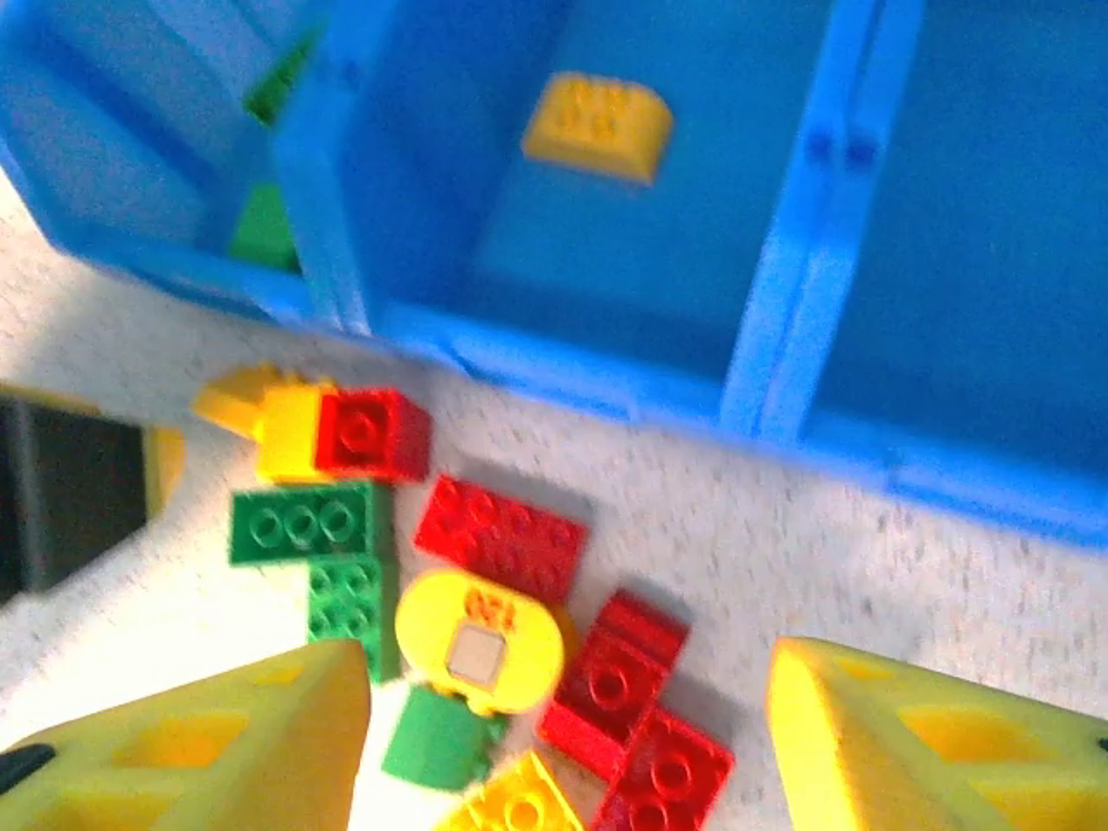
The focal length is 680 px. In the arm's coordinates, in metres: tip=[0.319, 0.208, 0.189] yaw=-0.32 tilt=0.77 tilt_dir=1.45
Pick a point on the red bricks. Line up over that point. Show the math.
Red bricks: pixel (606, 665)
Spot straight below the gripper: (646, 644)
Offset right in the image ~ -0.014 m
Offset up in the image ~ -0.007 m
Image right, in the arm's axes = (cos(yaw), sin(yaw)) = (cos(-0.32), sin(-0.32)) = (0.949, -0.315)
Image up, in the arm's axes = (-sin(yaw), cos(yaw)) = (0.315, 0.949)
Move = offset right * image right + offset up * image up = -0.014 * (0.949, -0.315) + (-0.007) * (0.315, 0.949) = (-0.015, -0.002) m
Goal = tip + move = (0.319, 0.208) + (-0.015, -0.002) = (0.304, 0.206) m
Distance to move = sqrt((-0.015)**2 + (-0.002)**2) = 0.015 m
Lined up before moving (within 0.02 m)? 0.015 < 0.02, so yes
